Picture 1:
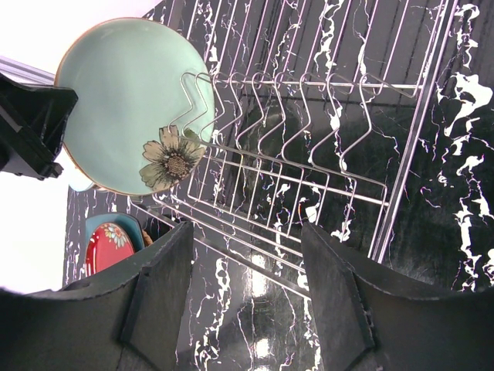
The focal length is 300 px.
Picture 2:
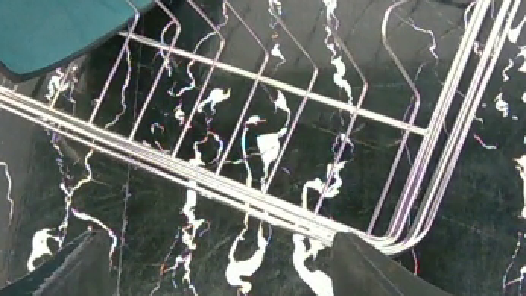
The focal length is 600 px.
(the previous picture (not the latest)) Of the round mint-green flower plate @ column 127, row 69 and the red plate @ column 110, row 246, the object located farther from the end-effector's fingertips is the red plate.
